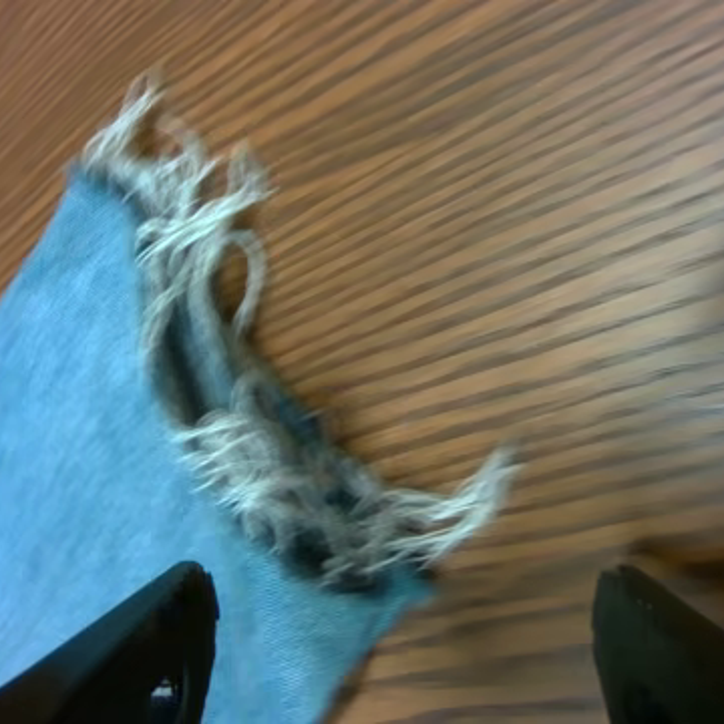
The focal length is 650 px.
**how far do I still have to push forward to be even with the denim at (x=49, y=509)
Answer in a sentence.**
The gripper's remaining advance to be level with the denim at (x=49, y=509) is 9cm.

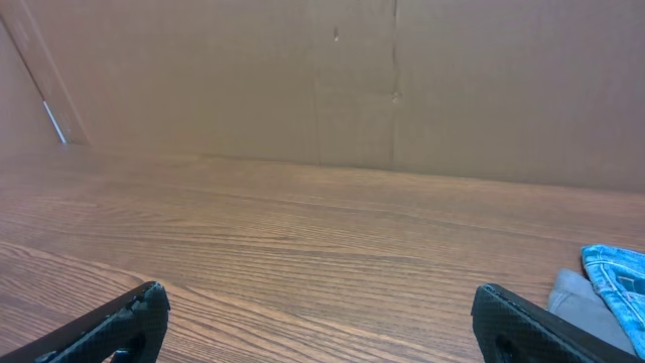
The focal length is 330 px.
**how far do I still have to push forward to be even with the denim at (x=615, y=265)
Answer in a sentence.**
The gripper's remaining advance to be level with the denim at (x=615, y=265) is 20cm.

